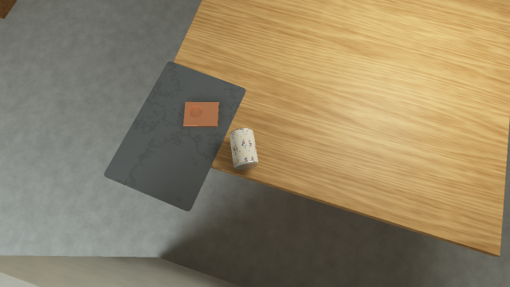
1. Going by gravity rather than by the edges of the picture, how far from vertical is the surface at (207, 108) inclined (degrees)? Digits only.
90
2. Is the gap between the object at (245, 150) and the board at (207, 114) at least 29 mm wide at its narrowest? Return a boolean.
true
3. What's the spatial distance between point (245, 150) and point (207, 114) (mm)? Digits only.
199
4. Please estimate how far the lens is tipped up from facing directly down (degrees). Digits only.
19
